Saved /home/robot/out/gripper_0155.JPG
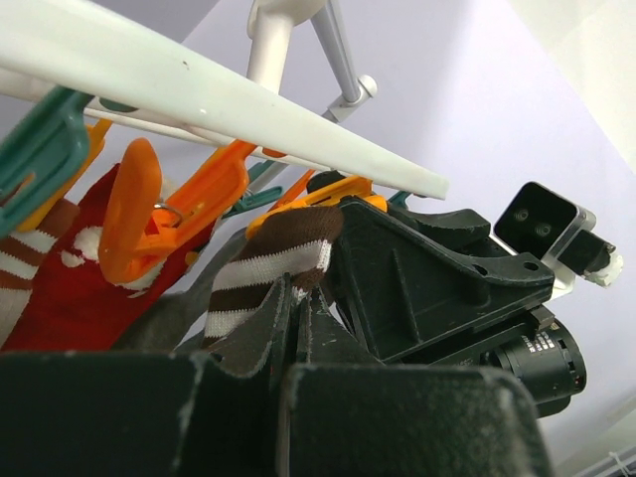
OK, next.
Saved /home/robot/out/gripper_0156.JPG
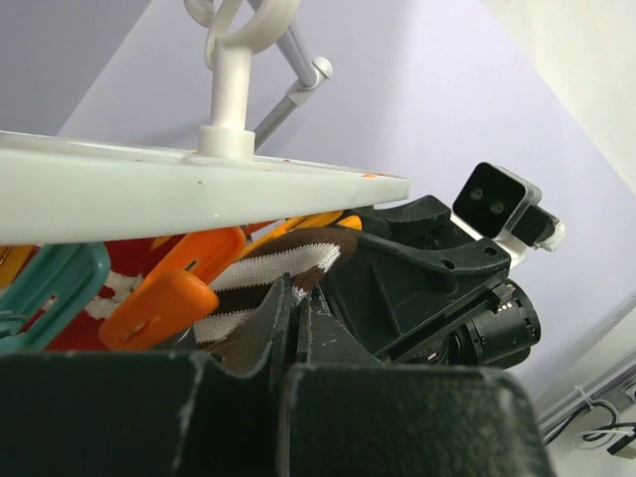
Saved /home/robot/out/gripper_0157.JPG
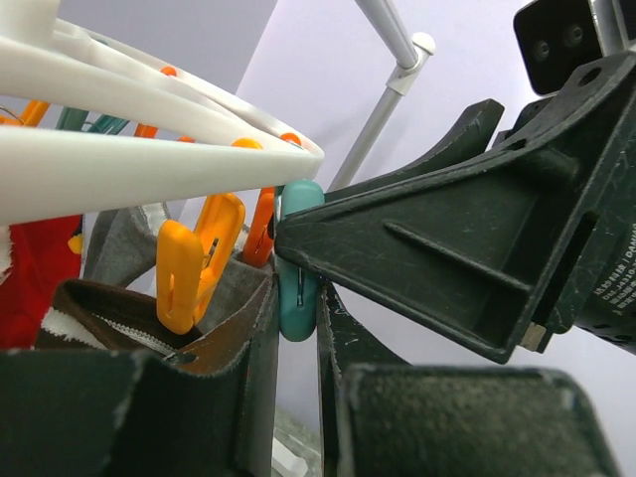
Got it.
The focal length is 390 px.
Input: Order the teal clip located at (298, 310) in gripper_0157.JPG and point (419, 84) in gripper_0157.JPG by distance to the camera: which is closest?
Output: the teal clip located at (298, 310) in gripper_0157.JPG
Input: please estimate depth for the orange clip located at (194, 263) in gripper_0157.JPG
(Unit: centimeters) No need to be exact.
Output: 13 cm
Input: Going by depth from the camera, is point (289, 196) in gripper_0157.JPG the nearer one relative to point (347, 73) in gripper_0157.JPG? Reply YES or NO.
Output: YES
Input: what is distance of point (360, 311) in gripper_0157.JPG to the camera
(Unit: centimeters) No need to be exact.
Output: 67 cm
